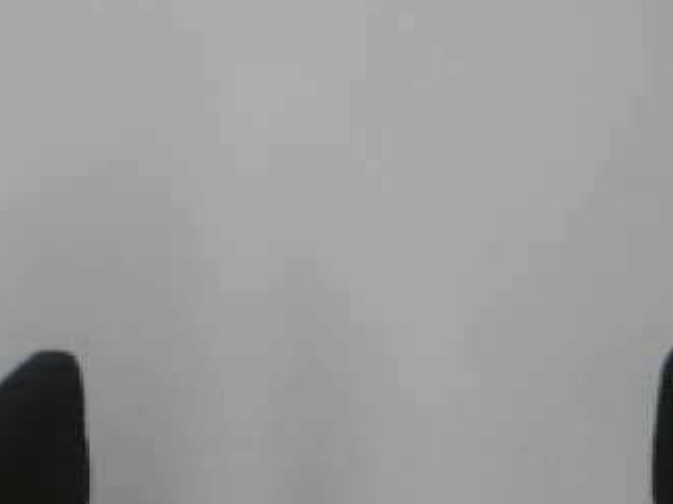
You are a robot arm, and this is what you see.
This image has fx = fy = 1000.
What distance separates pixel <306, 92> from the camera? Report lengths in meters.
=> It's about 0.469 meters away.
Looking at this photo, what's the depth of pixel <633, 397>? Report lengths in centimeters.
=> It's roughly 38.1 centimeters from the lens.
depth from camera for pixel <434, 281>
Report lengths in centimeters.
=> 40.9 centimeters or so.
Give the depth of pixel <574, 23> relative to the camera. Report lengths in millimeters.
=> 503 millimeters from the camera.
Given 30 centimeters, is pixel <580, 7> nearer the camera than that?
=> No
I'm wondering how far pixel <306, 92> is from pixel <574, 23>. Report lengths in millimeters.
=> Roughly 147 millimeters.
